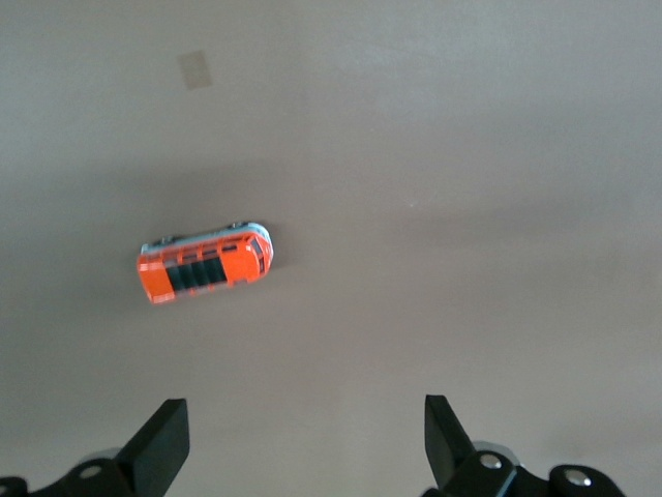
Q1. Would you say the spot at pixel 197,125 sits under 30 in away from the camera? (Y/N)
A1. Y

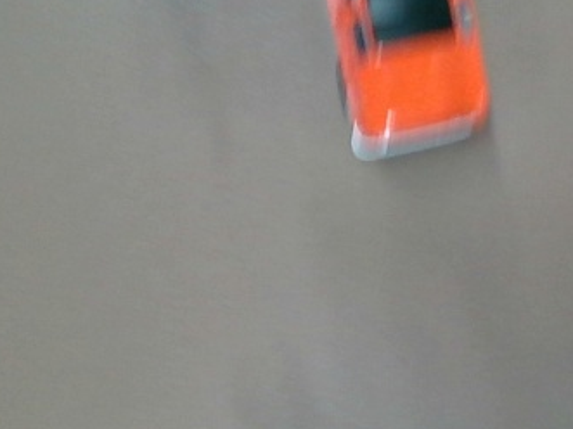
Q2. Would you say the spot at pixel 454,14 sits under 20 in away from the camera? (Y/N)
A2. Y

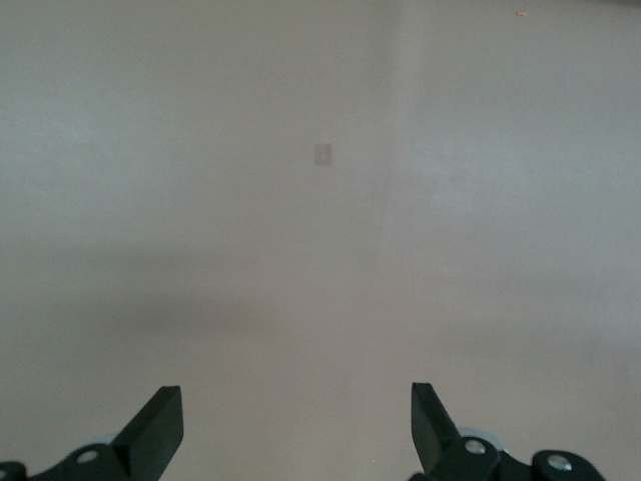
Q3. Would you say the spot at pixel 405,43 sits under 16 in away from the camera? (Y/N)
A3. N

